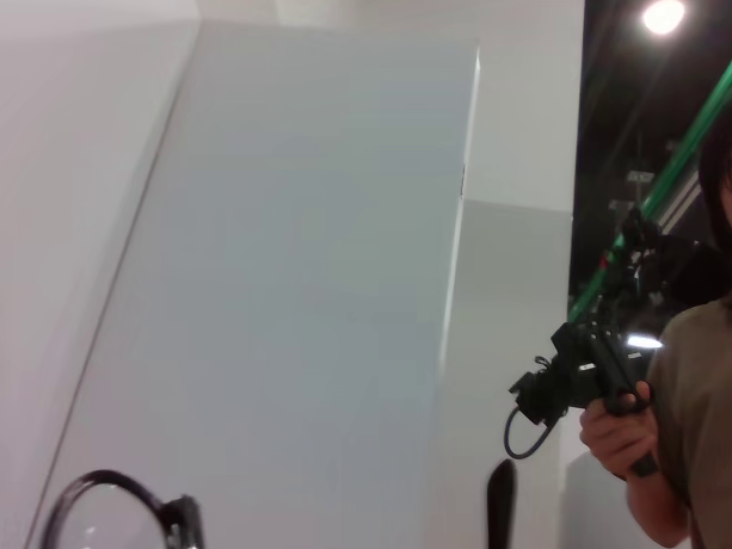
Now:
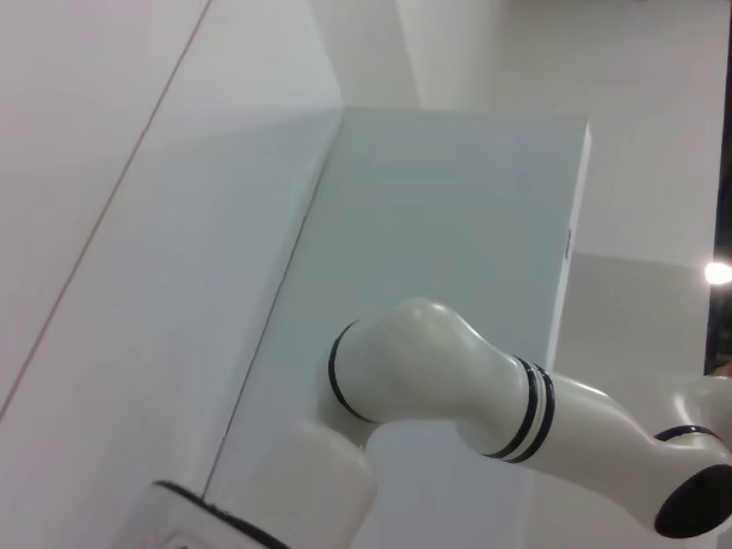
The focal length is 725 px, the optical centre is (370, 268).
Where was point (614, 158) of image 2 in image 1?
[479, 98]
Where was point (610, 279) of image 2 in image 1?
[479, 223]
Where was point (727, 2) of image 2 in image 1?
out of view
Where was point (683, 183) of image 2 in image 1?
[546, 125]
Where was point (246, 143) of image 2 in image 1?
[78, 51]
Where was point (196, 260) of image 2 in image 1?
[16, 200]
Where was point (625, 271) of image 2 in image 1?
[492, 214]
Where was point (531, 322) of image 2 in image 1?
[427, 268]
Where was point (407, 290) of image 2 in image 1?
[286, 236]
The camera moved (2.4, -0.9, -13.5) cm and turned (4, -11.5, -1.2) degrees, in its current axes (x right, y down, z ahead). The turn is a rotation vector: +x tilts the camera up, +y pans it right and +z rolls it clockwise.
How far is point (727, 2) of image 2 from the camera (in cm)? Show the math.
In image 1: out of view, so can't triangulate
Depth by eye ~ 247.7 cm
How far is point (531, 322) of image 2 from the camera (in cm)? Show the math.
In image 1: (427, 268)
Lens distortion: small
With the camera's turn undone = (427, 268) rotated by (-4, 11.5, 1.2) degrees = (578, 323)
Shift in x = 578 - 531 = 47 px
Pixels from centre = 578 - 370 = 208 px
Depth = (focal length * move right - pixels from centre * move ahead) / shift = (725 * 2.4 - 208 * (-13.5)) / 47 = (1740 - (-2808)) / 47 = 4548 / 47 = 96.8 cm
